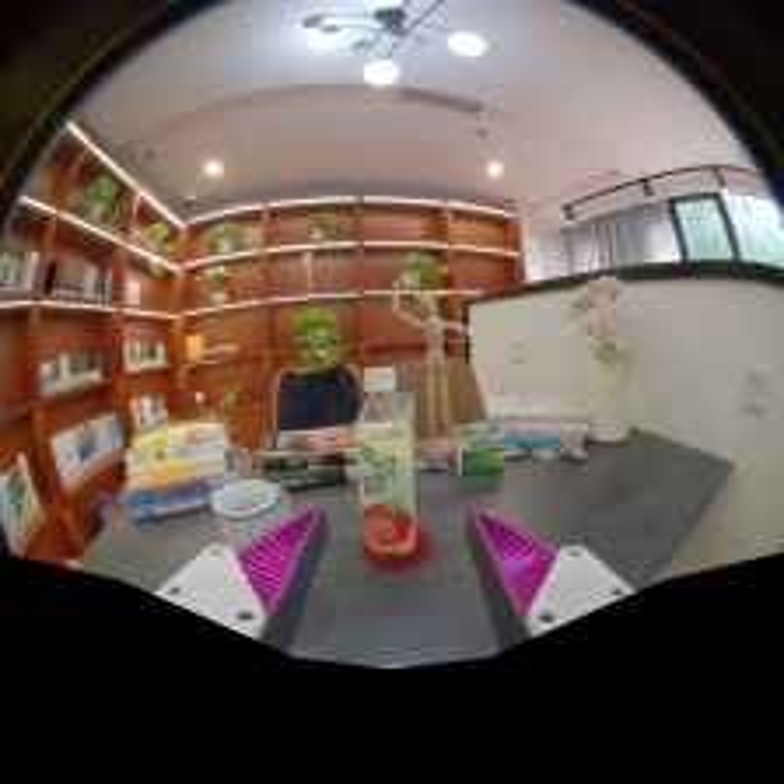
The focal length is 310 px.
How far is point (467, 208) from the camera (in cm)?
245.9
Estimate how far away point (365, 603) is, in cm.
24.2
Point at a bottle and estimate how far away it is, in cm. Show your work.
Position in the image: (386, 512)
Edges: (359, 466), (412, 464)
Apparent size = √((412 − 359)² + (466 − 464)²) = 53 px
Real size ≈ 5.2 cm
Depth = focal length × real size / apparent size = 310 × 5.2 / 53 = 30.4 cm
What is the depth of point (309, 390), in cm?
113.1
